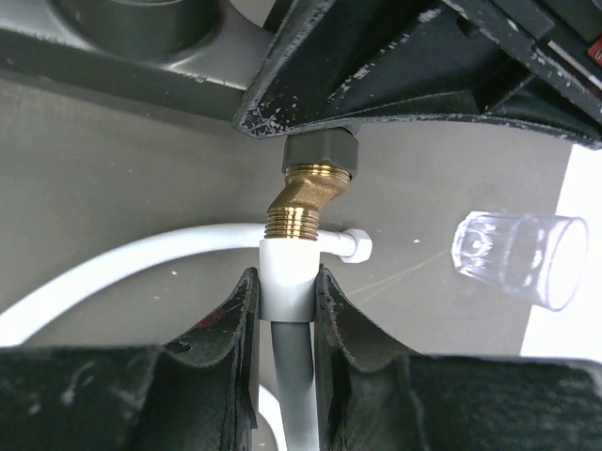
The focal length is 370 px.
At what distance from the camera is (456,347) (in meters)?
0.405

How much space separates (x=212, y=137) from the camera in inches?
7.82

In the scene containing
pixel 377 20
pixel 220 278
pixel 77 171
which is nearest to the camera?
pixel 377 20

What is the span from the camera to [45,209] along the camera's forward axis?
0.160 m

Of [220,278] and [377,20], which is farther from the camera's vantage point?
[220,278]

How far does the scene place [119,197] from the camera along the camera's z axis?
17.7 cm

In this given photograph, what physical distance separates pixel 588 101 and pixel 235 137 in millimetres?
158

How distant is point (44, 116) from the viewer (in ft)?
0.506

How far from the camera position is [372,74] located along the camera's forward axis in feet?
0.361

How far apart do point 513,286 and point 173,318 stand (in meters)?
0.282

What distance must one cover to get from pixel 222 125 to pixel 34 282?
11.7 cm

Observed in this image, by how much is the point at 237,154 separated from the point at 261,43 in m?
0.088

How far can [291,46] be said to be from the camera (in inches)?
3.89

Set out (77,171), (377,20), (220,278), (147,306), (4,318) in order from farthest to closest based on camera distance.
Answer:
(220,278), (147,306), (77,171), (4,318), (377,20)

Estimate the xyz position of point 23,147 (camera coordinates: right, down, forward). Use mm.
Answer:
(-116, -34, 152)

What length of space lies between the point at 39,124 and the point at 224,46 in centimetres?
9.2

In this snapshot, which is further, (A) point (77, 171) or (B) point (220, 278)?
(B) point (220, 278)

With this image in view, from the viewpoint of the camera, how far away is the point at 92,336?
18.1 centimetres

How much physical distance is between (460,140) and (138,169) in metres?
0.279

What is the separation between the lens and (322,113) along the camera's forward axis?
125 millimetres

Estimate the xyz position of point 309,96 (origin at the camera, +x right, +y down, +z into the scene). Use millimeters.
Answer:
(3, -43, 119)

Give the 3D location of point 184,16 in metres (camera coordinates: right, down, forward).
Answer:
(-0.034, -0.063, 0.108)

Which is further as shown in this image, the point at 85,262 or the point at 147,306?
the point at 147,306
